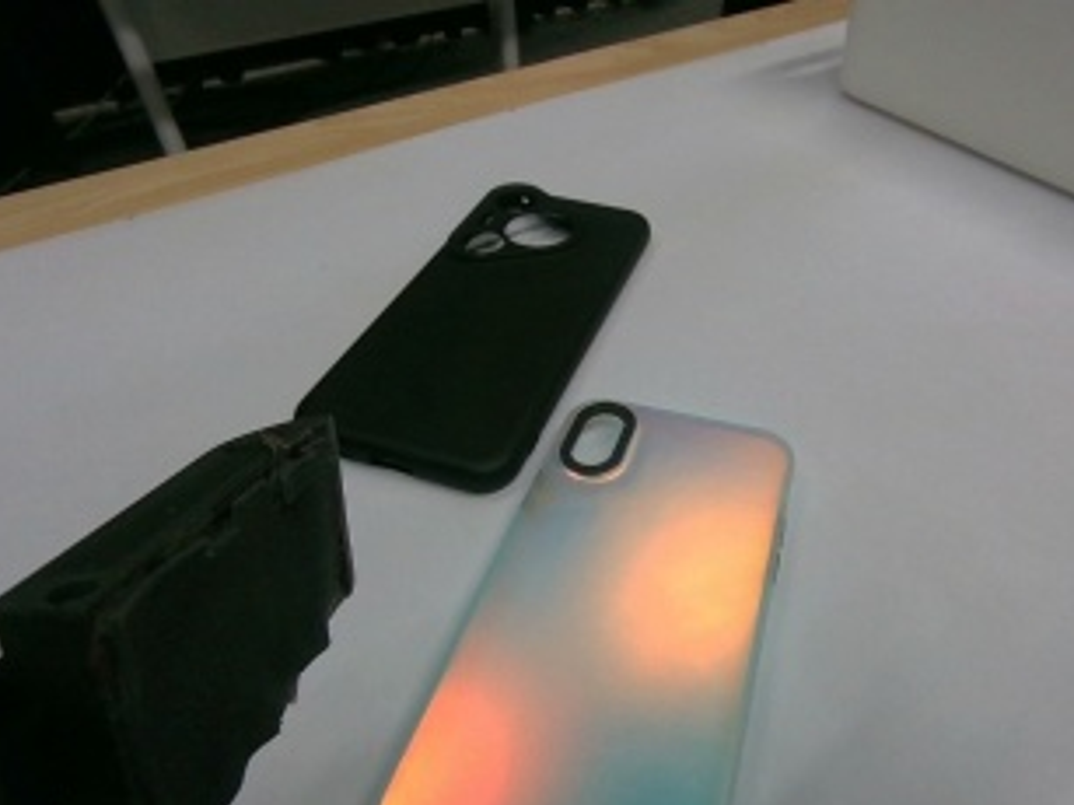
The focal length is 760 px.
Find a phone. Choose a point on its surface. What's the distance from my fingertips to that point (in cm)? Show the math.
Where the fingertips would meet: at (718, 434), depth ≈ 11.2 cm
Phone: at (575, 743), depth ≈ 17.8 cm
Forward = object depth − fingertip depth = 17.8 − 11.2 = 6.6 cm
Right of the fingertips ≈ -2.8 cm
Down from the fingertips ≈ 7.4 cm
Distance = √(forward² + right² + down²) = √(6.6² + (-2.8)² + 7.4²) = 10.3 cm
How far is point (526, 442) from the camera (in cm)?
24.2
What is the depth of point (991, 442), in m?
0.258
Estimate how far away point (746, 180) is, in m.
0.382
